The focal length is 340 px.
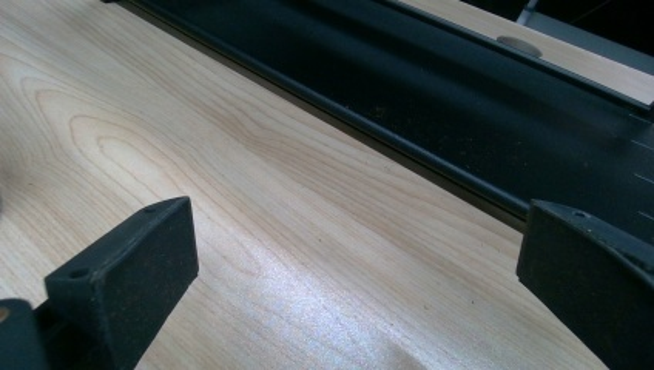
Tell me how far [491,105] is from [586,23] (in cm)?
140.9

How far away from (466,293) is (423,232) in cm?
4.4

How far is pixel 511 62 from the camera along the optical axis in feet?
1.214

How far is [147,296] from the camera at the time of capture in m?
0.072

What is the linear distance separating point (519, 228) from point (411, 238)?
3.19 inches

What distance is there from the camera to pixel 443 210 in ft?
0.752

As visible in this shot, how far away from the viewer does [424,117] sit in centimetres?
27.2

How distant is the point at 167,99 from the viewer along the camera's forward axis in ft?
0.851

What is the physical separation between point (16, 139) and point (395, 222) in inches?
9.53

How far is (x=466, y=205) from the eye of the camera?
235 mm

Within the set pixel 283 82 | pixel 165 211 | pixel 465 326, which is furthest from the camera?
pixel 283 82

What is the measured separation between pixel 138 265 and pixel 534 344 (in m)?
0.194

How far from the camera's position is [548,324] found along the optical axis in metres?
0.184

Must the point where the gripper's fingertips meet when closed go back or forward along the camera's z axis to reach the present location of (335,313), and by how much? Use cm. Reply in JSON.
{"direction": "forward", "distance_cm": 5.5}

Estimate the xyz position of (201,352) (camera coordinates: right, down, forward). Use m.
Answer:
(-0.055, 0.073, 0.146)

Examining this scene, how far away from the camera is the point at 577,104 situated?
326 mm

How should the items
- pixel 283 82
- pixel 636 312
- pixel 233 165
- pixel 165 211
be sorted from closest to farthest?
pixel 636 312 → pixel 165 211 → pixel 233 165 → pixel 283 82

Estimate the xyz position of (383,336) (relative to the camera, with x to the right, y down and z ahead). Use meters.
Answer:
(0.028, 0.075, 0.164)

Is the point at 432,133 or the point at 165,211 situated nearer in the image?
the point at 165,211

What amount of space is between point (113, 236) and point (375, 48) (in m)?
0.321

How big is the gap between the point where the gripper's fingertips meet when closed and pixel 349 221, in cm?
9.9

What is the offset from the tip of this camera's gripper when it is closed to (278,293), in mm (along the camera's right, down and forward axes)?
(-33, 49, 58)

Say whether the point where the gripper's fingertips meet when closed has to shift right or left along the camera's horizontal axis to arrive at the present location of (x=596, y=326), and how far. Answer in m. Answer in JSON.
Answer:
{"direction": "right", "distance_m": 0.048}

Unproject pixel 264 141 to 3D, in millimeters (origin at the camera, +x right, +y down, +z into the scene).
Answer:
(-45, -32, 246)

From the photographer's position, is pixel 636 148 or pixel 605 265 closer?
pixel 605 265

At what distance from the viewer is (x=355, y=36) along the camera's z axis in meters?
0.350

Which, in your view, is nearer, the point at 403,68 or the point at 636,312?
the point at 636,312
